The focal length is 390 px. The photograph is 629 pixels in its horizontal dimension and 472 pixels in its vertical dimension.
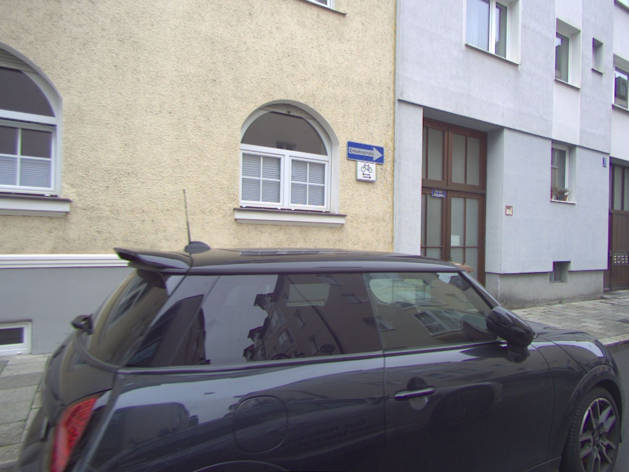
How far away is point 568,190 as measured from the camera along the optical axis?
32.7ft

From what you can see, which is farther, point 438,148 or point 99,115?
point 438,148

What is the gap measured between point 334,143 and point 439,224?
3038mm

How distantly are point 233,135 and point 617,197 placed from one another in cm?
1243

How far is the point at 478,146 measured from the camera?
347 inches

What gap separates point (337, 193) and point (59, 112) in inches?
155

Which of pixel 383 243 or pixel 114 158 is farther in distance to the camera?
pixel 383 243

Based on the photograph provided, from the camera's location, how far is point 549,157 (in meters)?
10.4

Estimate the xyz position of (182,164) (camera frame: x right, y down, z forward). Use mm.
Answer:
(-1745, -910, 5106)

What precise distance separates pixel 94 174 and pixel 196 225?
1320 mm

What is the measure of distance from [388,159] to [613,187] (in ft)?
33.4

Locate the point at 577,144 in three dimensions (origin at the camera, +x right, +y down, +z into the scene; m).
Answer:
(6.74, -2.25, 10.01)

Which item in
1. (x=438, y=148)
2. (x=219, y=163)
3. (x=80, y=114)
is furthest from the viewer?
(x=438, y=148)

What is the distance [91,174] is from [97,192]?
8.3 inches

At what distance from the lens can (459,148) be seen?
339 inches

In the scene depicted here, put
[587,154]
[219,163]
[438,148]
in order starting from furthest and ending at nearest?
1. [587,154]
2. [438,148]
3. [219,163]

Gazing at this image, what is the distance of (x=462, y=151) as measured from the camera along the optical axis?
8.50 m

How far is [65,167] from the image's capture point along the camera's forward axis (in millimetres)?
4441

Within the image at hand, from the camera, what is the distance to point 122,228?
15.5 feet

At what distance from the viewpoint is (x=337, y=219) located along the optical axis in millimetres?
6304

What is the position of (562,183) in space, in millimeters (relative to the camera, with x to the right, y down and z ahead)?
(6390, -1301, 10036)

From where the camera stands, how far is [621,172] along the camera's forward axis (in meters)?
12.4

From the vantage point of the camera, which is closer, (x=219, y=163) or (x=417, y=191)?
(x=219, y=163)
